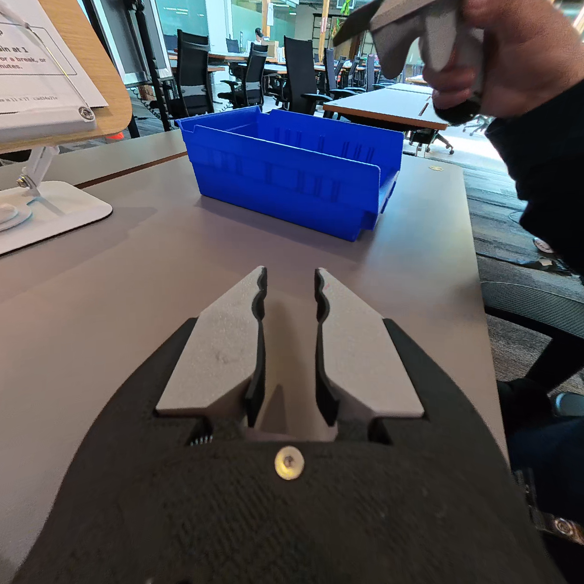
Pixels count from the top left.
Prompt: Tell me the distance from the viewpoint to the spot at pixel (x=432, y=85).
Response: about 24.3 centimeters

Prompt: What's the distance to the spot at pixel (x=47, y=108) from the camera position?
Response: about 22.7 centimeters

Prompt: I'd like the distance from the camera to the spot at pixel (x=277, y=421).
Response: about 16.7 centimeters

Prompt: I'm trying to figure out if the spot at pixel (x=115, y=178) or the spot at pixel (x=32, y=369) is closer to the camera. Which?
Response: the spot at pixel (x=32, y=369)

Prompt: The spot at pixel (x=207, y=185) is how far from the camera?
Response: about 38.3 centimeters

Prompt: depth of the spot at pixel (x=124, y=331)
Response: about 20.8 centimeters

